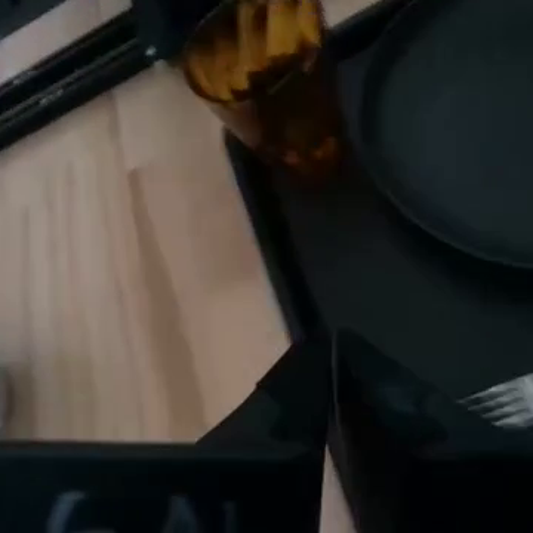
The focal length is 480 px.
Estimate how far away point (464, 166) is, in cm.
33.0
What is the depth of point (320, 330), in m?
0.323
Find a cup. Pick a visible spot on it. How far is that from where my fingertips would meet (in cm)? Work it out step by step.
Where the fingertips would meet: at (338, 355), depth ≈ 11.0 cm
Cup: at (255, 64), depth ≈ 29.4 cm
Forward = object depth - fingertip depth = 29.4 - 11.0 = 18.4 cm
Right of the fingertips ≈ -3.4 cm
Down from the fingertips ≈ -14.6 cm
Distance = sqrt(forward^2 + right^2 + down^2) = sqrt(18.4^2 + (-3.4)^2 + (-14.6)^2) = 23.7 cm
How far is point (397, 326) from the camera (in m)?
0.307
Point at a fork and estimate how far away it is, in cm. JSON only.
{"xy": [515, 404], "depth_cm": 26.6}
